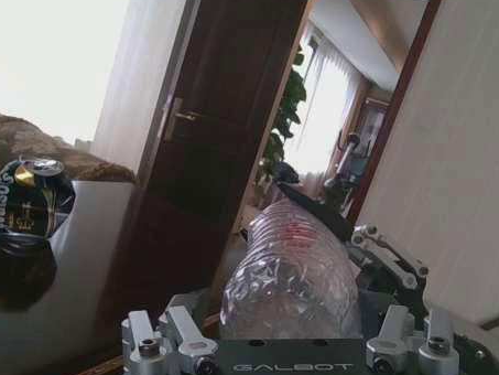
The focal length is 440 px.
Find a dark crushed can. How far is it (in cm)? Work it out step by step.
Pixel: (30, 196)
Edge pixels: (30, 159), (30, 243)
Size in pixels = 243 - 159 = 84 px
Real size ~ 10.3 cm
Distance from the camera = focal length * real size / size in pixels = 440 * 10.3 / 84 = 54.0 cm
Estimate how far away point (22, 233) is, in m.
0.53
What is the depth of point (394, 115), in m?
2.46
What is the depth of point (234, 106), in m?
2.60
